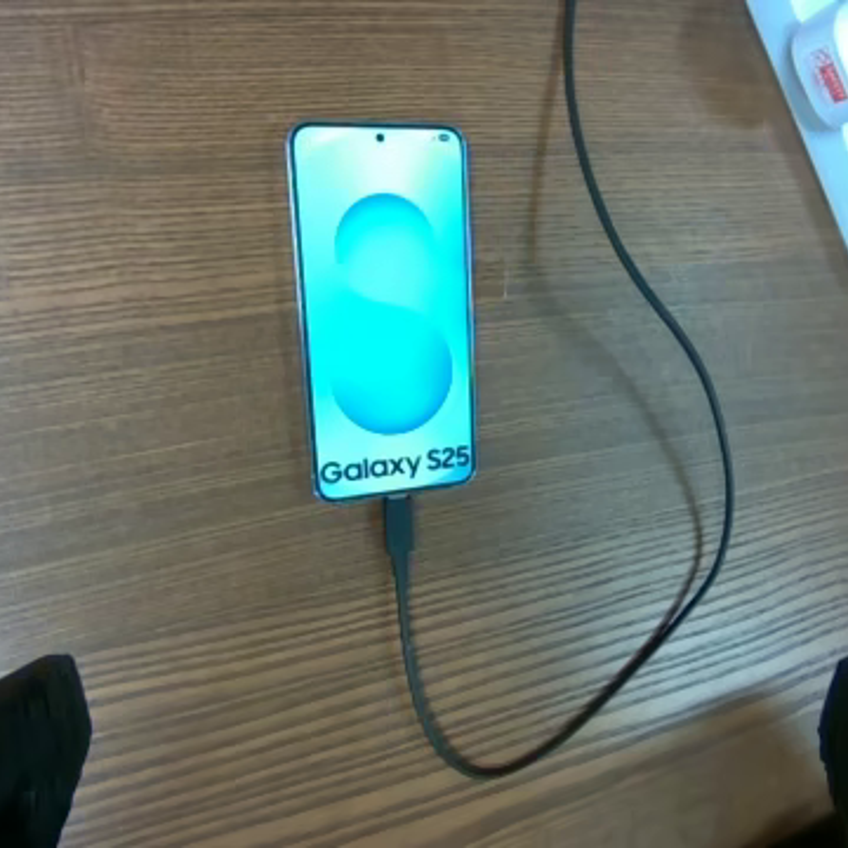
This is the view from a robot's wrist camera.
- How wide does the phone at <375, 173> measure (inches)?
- 2.7 inches
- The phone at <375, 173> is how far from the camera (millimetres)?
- 293 millimetres
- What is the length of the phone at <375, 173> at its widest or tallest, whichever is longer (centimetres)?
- 14.4 centimetres
